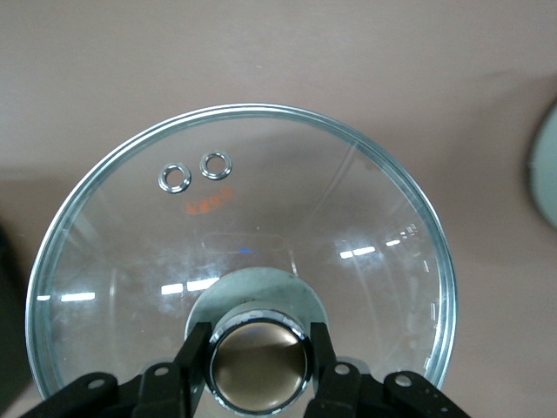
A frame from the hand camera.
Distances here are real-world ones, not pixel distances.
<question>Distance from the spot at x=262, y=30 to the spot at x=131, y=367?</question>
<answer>about 38.5 centimetres</answer>
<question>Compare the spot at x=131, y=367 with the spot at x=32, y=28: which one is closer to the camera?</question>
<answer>the spot at x=131, y=367</answer>
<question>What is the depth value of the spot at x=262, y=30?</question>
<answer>about 40.8 centimetres</answer>
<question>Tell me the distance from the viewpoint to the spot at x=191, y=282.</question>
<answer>about 19.1 centimetres</answer>
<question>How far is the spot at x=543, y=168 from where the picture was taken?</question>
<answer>about 41.4 centimetres</answer>
